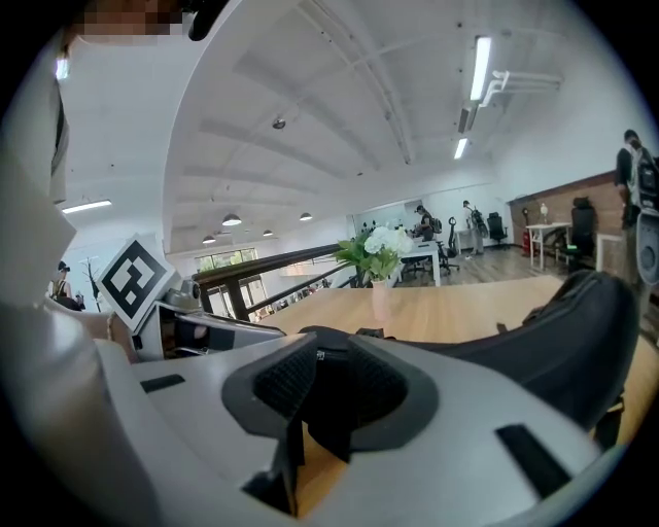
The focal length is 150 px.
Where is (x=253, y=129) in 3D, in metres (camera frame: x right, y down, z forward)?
(-1.548, -2.629, 2.372)

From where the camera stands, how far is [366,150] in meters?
3.89

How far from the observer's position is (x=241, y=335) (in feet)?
0.40

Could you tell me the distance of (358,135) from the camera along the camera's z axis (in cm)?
318.0

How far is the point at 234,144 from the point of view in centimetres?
256.6

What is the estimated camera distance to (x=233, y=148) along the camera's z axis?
267.3 centimetres

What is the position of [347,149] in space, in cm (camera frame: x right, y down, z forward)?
(45.4, -306.8, 377.5)

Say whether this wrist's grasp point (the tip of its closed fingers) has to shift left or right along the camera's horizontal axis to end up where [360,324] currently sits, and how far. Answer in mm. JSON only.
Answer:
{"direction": "right", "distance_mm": 101}

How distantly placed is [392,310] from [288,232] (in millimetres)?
5984

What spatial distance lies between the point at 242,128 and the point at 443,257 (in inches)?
191.14

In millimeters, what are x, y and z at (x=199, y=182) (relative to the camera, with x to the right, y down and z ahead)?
(-3377, -1987, 3023)

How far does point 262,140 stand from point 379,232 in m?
3.87

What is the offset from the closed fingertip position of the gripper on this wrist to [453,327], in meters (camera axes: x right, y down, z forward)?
(0.324, 0.122, 0.216)

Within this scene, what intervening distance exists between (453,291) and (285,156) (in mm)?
4488

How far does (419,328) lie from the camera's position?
0.37 m

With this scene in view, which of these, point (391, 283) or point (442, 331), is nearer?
point (442, 331)

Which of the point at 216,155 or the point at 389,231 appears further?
the point at 216,155

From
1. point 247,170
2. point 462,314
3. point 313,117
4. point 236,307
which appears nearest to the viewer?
point 462,314

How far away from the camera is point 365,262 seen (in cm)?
44.5

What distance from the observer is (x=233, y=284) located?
679 mm

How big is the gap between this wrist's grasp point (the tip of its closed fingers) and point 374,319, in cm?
42.4

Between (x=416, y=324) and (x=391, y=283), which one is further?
(x=391, y=283)

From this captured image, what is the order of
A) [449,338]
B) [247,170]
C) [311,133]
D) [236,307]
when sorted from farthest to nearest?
1. [247,170]
2. [311,133]
3. [236,307]
4. [449,338]

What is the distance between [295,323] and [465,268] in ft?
12.15

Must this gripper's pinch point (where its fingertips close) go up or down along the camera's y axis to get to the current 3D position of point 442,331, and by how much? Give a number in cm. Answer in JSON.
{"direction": "down", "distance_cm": 12.9}

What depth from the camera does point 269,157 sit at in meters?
3.41

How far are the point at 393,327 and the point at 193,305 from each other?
45.4 centimetres
